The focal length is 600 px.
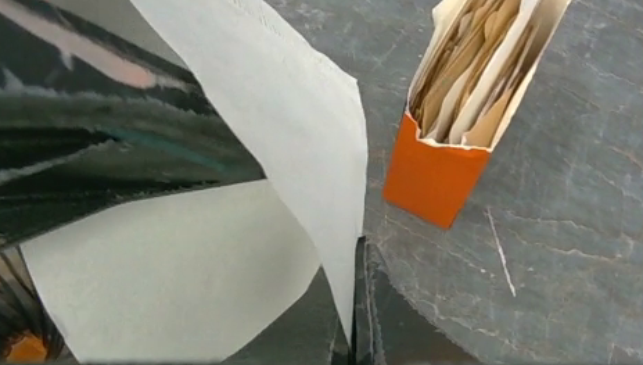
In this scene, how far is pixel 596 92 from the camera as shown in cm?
48.0

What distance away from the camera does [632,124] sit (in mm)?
469

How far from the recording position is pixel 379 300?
0.103 m

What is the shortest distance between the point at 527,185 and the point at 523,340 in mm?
117

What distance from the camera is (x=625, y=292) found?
1.362ft

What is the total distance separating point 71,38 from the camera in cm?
6.3

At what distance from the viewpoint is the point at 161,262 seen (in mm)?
127

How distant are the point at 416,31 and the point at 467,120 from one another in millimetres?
190

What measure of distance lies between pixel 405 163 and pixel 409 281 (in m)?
0.097

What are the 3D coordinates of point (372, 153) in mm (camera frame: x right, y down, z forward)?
(40, -22, 457)

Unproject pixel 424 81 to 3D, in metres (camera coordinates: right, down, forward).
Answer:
(0.059, -0.057, 0.336)

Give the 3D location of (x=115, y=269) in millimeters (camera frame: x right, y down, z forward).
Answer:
(-43, 18, 128)

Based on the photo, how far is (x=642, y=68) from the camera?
1.607 ft

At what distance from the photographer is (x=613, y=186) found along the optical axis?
1.468 ft

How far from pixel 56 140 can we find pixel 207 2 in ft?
0.128

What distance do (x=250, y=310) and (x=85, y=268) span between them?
3.5 cm

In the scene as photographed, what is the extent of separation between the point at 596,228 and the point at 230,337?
0.380 meters

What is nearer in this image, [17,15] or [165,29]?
[17,15]

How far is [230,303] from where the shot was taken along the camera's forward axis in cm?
12.9

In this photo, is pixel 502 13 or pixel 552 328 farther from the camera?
pixel 552 328

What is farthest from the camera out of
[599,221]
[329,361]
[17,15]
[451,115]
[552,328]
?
[599,221]

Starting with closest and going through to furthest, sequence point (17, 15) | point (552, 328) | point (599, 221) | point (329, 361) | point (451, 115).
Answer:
point (17, 15) < point (329, 361) < point (451, 115) < point (552, 328) < point (599, 221)

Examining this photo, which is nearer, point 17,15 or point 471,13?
point 17,15
